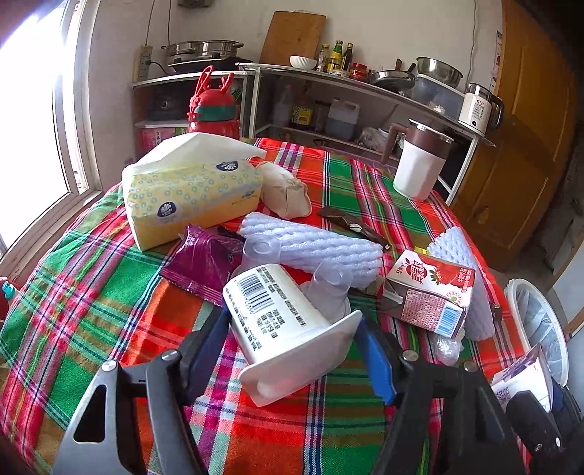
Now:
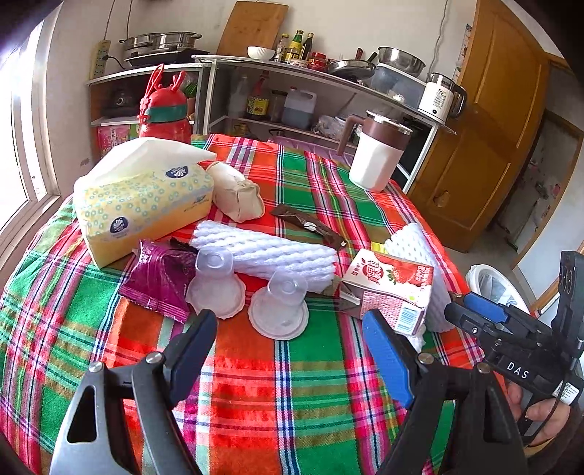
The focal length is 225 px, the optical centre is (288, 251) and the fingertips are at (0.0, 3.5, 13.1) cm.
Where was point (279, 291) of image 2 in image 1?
[324, 280]
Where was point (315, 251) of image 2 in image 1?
[362, 245]
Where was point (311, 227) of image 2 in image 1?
[356, 228]
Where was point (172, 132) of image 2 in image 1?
[221, 131]
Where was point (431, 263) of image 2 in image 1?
[472, 267]
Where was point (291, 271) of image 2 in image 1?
[337, 263]
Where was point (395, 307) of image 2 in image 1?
[437, 307]
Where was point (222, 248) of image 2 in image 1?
[271, 237]
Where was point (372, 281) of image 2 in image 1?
[415, 280]
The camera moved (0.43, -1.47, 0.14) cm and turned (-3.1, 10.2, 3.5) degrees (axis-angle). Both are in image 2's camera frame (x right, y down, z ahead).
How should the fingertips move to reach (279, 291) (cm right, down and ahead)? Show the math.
In image 1: (324, 280)
Lens distortion: small
Corrected for the turn = (324, 280) rotated by (3.1, -10.2, -3.5) degrees = (285, 266)
Parallax in y = 266 - 291 = -25 px
Pixels from centre = 266 - 251 = 15 px
Depth = (focal length * move down - pixels from centre * move ahead) / parallax = (225 * (-1.47) - 15 * 0.14) / (-25) = (-330.75 - 2.1) / (-25) = -332.85 / (-25) = 13.3 cm
Right of the camera = (x - centre x) * depth / focal length = (279 - 288) * 13.3 / 225 = -0.5 cm
Down from the camera = (y - centre y) * depth / focal length = (291 - 251) * 13.3 / 225 = 2.4 cm
Offset = (right, down, depth) - fingertips = (-0.5, 2.4, 13.3) - (0.0, 3.5, 13.1) = (-0.5, -1.1, 0.2) cm
Between the fingers? maybe
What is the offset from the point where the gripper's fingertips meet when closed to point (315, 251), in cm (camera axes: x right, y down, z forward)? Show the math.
In image 1: (362, 245)
Lens distortion: small
Corrected for the turn = (362, 245) rotated by (3.1, -10.2, -3.5) degrees = (319, 230)
Parallax in y = 230 - 251 = -21 px
Pixels from centre = 230 - 251 = -21 px
Depth = (focal length * move down - pixels from centre * move ahead) / parallax = (225 * (-1.47) - (-21) * 0.14) / (-21) = (-330.75 - (-2.94)) / (-21) = -327.81 / (-21) = 15.6 cm
Right of the camera = (x - centre x) * depth / focal length = (315 - 288) * 15.6 / 225 = 1.9 cm
Down from the camera = (y - centre y) * depth / focal length = (251 - 251) * 15.6 / 225 = 0.0 cm
Offset = (right, down, depth) - fingertips = (1.9, 0.0, 15.6) - (0.0, 3.5, 13.1) = (1.9, -3.5, 2.5) cm
Between the fingers? no
